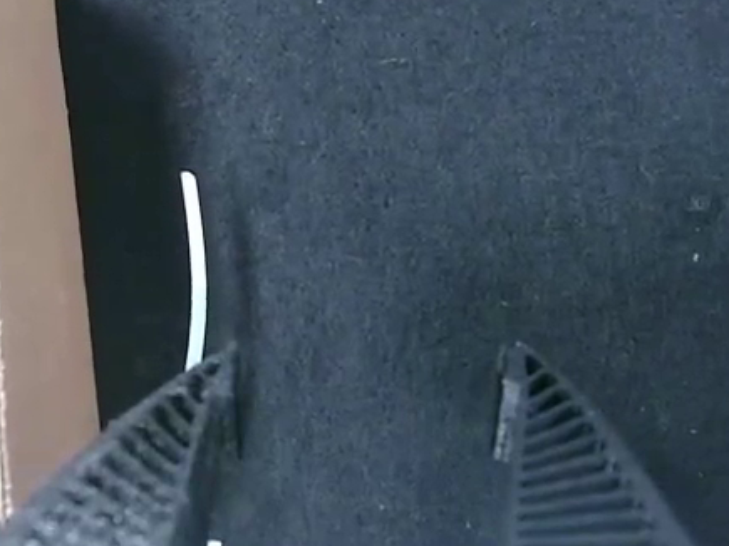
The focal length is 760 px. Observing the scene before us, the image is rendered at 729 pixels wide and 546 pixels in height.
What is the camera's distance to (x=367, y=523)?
0.556 ft

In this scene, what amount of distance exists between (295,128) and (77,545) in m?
0.121

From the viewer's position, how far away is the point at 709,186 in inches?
7.06

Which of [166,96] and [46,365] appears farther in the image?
[166,96]

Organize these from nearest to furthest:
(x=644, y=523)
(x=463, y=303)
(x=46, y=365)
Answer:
1. (x=644, y=523)
2. (x=46, y=365)
3. (x=463, y=303)

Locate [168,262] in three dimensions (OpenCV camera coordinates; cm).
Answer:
(-4.8, -0.3, 18.2)

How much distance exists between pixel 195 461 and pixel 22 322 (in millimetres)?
47

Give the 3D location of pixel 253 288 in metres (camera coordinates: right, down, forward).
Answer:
(-0.026, 0.004, 0.180)

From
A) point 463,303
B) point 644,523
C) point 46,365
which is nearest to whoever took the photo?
point 644,523

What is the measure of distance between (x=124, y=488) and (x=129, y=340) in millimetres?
88

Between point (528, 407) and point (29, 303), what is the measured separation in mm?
87

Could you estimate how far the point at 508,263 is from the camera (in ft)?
0.584

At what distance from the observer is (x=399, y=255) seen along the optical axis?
179 mm

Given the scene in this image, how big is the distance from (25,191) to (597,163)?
12.5 centimetres

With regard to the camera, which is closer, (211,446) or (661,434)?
(211,446)

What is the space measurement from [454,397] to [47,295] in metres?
0.090

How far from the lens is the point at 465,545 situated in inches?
6.63

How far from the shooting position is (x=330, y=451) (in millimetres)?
172

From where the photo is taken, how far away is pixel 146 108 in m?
0.189

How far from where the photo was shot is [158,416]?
10.9cm

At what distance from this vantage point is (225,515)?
0.171 metres

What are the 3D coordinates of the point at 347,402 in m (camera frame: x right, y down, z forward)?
(-0.004, 0.030, 0.174)
